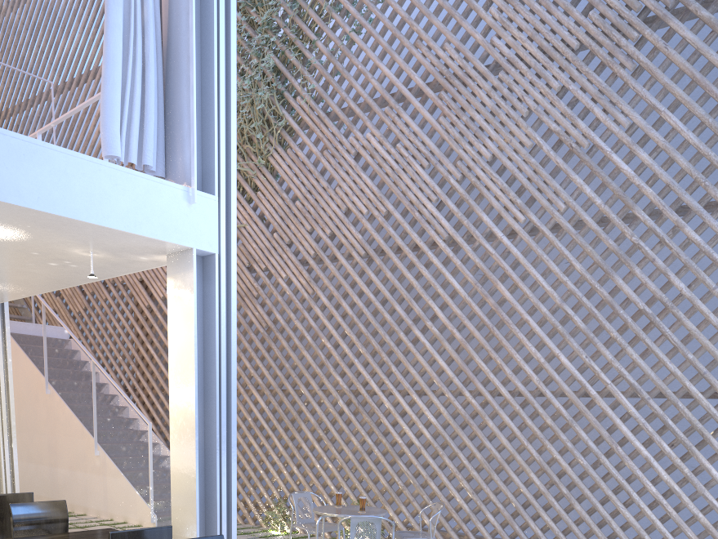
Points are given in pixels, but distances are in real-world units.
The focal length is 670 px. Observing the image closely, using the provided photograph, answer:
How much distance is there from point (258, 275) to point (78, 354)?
198cm

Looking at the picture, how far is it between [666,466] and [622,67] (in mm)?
2078

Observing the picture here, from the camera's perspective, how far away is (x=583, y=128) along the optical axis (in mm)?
3469

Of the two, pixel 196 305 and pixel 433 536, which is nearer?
pixel 196 305

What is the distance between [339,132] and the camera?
436 cm

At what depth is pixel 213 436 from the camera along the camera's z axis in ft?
7.08

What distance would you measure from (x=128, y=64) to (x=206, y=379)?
88 centimetres

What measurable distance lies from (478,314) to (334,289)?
3.16 feet

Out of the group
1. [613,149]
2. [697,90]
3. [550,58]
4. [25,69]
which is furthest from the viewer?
[25,69]

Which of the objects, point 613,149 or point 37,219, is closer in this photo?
point 37,219

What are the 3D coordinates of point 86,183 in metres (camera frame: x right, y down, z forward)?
(-0.71, -0.20, 1.99)

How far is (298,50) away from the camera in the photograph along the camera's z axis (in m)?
4.66

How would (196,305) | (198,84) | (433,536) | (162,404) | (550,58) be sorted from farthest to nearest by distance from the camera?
(162,404), (550,58), (433,536), (198,84), (196,305)

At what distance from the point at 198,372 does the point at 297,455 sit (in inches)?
82.1

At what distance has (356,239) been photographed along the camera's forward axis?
4.18 metres

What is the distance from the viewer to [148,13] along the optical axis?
7.68 feet

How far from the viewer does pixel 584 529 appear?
162 inches

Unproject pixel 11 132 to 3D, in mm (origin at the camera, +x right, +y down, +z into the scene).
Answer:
(-832, -298, 1878)

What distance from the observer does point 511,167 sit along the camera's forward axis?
12.0 feet

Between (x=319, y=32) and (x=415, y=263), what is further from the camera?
(x=319, y=32)

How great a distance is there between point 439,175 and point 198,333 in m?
3.55

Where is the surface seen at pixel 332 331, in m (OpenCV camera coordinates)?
(-0.16, 0.35, 4.14)

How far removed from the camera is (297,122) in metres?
4.64
